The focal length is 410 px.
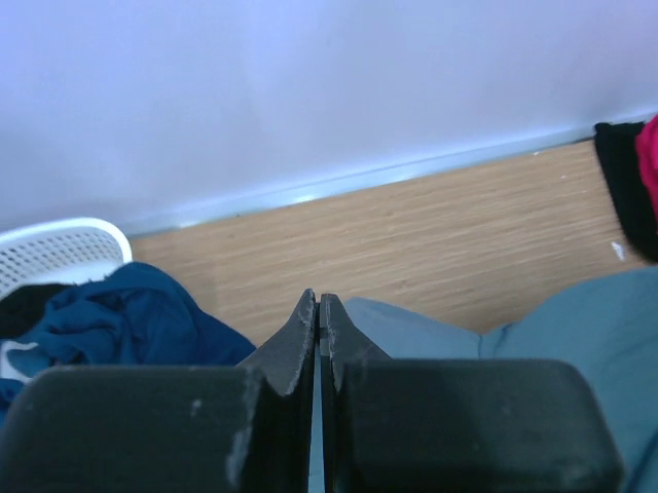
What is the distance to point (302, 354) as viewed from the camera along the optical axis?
0.086 metres

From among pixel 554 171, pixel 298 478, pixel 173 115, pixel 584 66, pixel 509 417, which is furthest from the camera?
pixel 554 171

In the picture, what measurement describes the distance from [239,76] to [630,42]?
0.513m

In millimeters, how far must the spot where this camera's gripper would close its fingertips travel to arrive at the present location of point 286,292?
402

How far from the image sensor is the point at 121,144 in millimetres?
473

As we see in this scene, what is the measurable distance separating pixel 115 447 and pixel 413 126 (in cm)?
59.1

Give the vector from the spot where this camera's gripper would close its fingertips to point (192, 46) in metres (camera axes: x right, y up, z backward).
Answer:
(-0.130, 0.215, -0.240)

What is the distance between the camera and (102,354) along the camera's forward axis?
376 millimetres

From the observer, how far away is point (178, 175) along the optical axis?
54.2 cm

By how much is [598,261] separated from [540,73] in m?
0.270

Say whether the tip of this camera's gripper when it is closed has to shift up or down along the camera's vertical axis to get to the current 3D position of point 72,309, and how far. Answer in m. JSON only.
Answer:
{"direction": "down", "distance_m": 0.041}

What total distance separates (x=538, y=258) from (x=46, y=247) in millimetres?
659

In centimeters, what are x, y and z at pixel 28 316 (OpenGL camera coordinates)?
(-38.5, -8.7, -50.9)

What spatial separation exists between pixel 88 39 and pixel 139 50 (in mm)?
41

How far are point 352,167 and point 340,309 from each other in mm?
523

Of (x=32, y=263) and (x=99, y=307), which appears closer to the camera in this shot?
(x=99, y=307)

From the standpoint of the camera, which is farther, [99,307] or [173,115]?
[173,115]

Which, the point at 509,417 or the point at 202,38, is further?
the point at 202,38

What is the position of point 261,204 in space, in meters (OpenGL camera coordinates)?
(-0.103, 0.066, -0.609)

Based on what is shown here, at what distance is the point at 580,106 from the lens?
62.4cm

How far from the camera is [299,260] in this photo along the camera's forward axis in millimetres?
565

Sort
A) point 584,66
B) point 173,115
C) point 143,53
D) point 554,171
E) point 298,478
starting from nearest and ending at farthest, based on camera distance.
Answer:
point 298,478, point 143,53, point 173,115, point 584,66, point 554,171

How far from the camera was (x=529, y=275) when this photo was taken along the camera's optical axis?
21.61 inches

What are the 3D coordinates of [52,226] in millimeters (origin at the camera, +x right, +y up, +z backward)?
(-346, 28, -500)

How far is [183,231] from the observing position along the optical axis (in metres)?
0.588

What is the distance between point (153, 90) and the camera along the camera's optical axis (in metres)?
0.422

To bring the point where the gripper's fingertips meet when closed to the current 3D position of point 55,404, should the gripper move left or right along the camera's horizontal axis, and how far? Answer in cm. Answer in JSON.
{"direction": "left", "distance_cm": 1.8}
